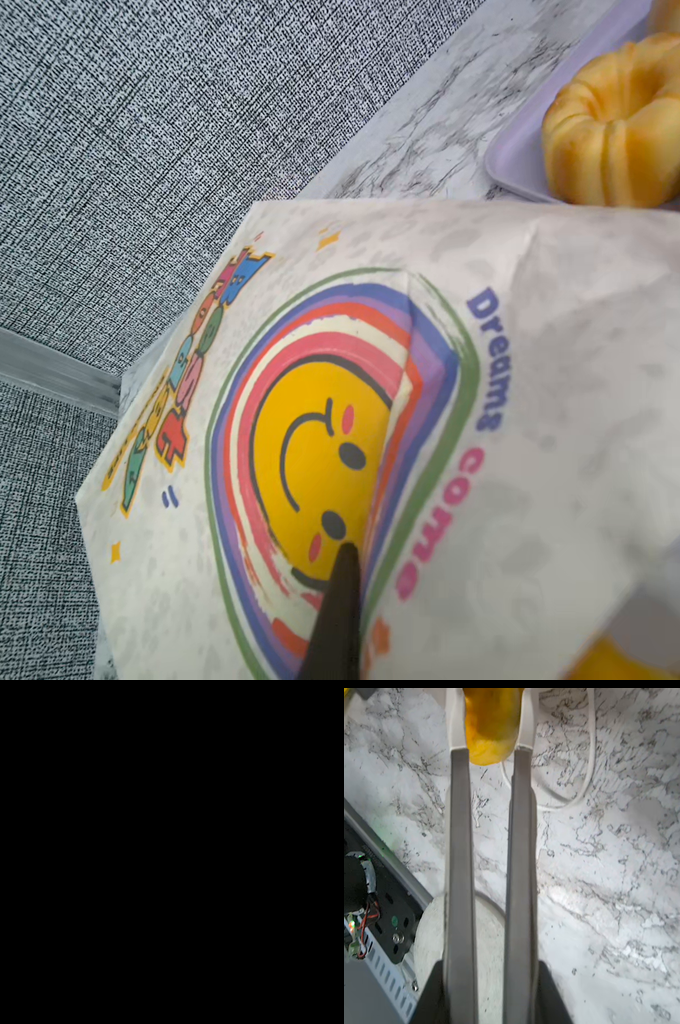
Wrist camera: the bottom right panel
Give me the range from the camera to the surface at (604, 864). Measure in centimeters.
Around 20.6 cm.

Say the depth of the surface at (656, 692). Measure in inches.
Around 7.0 in.

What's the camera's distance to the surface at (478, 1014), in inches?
3.0 in from the camera.

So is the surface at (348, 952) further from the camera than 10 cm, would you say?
yes

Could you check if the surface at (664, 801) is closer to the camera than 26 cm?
yes

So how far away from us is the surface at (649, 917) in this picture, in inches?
Around 7.7 in.

